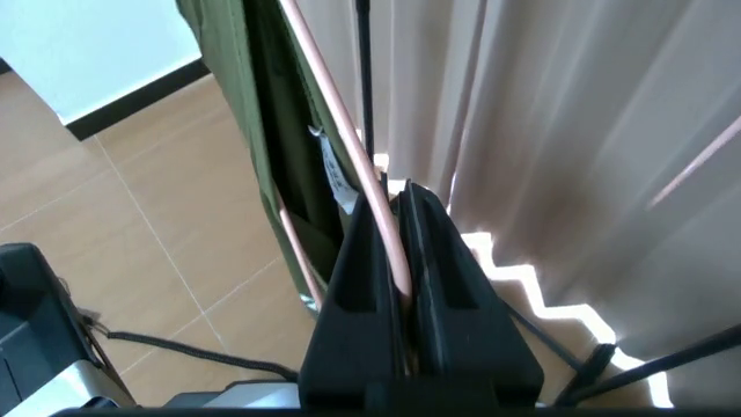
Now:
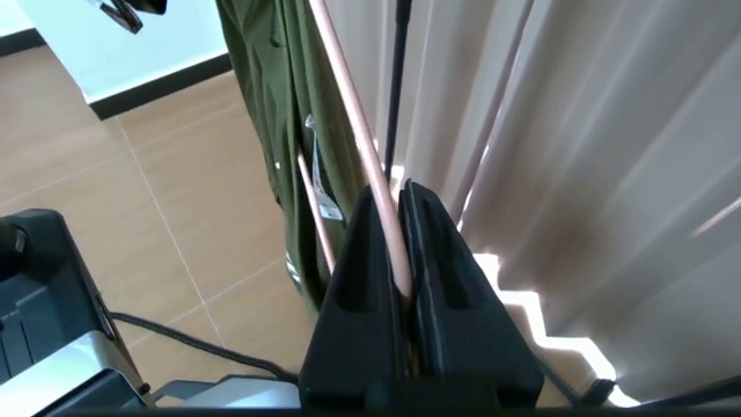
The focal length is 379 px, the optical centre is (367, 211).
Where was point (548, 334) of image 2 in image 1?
[546, 305]
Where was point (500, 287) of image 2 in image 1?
[496, 264]
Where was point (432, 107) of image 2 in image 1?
[407, 91]
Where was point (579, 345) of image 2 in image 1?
[578, 313]
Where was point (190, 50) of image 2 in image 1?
[160, 59]
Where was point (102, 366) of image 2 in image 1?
[91, 395]
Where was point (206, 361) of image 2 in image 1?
[212, 371]
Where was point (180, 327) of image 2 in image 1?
[182, 339]
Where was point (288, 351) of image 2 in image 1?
[293, 350]
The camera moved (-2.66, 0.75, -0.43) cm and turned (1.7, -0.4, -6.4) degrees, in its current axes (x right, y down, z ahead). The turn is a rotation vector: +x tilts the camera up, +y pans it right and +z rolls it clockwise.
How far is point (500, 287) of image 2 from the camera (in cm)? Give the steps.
In image 1: (496, 264)
Lens distortion: small
With the camera's turn undone = (496, 264) rotated by (-1.7, 0.4, 6.4) degrees = (492, 290)
Shift in x = 492 − 500 = -8 px, too small to triangulate
Depth by eye ≈ 117.0 cm
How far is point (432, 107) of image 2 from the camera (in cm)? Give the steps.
In image 1: (407, 91)
Lens distortion: small
With the camera's turn undone = (407, 91) rotated by (-1.7, 0.4, 6.4) degrees = (422, 108)
Shift in x = 422 − 432 = -10 px
Pixels from centre = 422 − 367 = 55 px
Depth = (focal length × move right − pixels from centre × move ahead) / shift = (379 × (-2.66) − 55 × (-0.43)) / (-10) = (-1008.14 − (-23.65)) / (-10) = -984.49 / (-10) = 98.4 cm
